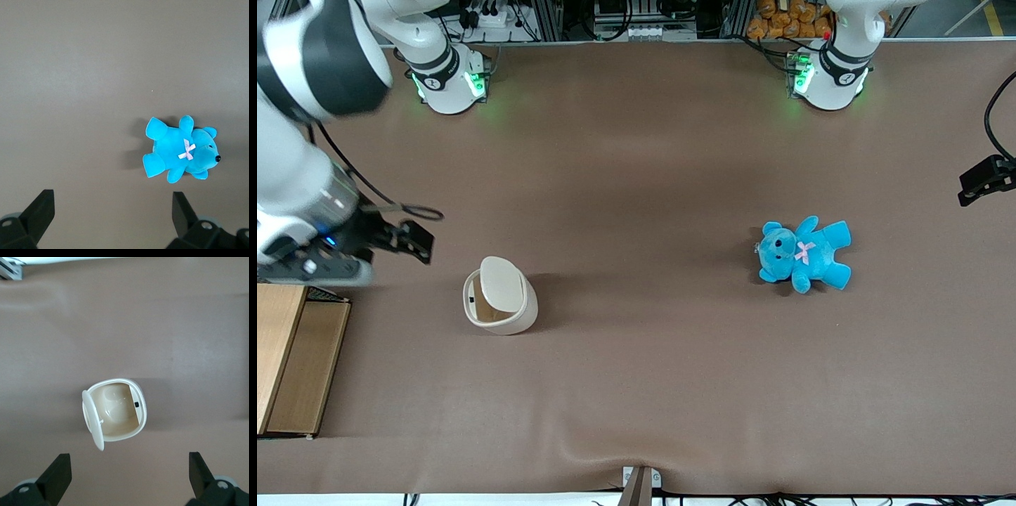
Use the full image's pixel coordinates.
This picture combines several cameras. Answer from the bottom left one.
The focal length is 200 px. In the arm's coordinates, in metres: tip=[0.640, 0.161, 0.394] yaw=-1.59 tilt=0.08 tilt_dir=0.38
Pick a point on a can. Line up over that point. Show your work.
Can: pixel (122, 414)
Where the gripper would land: (144, 400)
Gap right in the picture ≈ -0.064 m
Gap up in the picture ≈ -0.051 m
Picture right, in the arm's axes = (cos(yaw), sin(yaw)) = (cos(-1.59), sin(-1.59)) = (-0.019, -1.000)
Picture up, in the arm's axes = (-sin(yaw), cos(yaw)) = (1.000, -0.019)
Move = gap right · picture right + gap up · picture up = -0.064 · (-0.019, -1.000) + (-0.051) · (1.000, -0.019) = (-0.050, 0.065) m
Goal = tip + move = (0.640, 0.161) + (-0.050, 0.065) = (0.590, 0.226) m
Length of the move = √((-0.050)² + 0.065²) = 0.082 m
Lined up before moving (within 0.02 m)? 0.082 ≥ 0.02, so no
